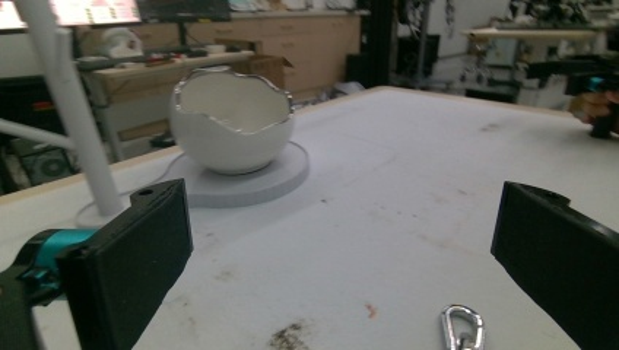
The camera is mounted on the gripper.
Depth difference? pixel x=181, y=83 vs. the clip at x=462, y=328. Use mm. No need to be exact. Reply in plain English.
My estimate is 149mm.
Depth difference? pixel x=117, y=133 vs. pixel x=536, y=222. Use mm. No need to be exact. Reply in plain English.
My estimate is 1692mm.
Depth difference? pixel x=432, y=54 vs. pixel x=72, y=101. Use mm. No need to be exact. Reply in plain English.
My estimate is 3315mm.
Depth difference? pixel x=273, y=197 vs. pixel x=589, y=317. Use mm. No need to be exact. Reply in plain English.
My estimate is 264mm.
Give an estimate of the distance between the clip at x=462, y=328 and pixel x=536, y=222. Use mm. No need to be exact. Reply in plain English.
roughly 142mm
How far are pixel x=432, y=54 and pixel x=181, y=83 from each other (mm)? No need to be exact. Reply in plain English.
My estimate is 3780mm.
What is the direct line distance between pixel x=117, y=133 and pixel x=589, y=317 (mm)? No need to be exact. Reply in plain English.
Somewhere around 2067mm.
distance pixel x=273, y=197 and pixel x=72, y=101
Use mm. No need to be exact. Reply in plain English.
It comes to 187mm.
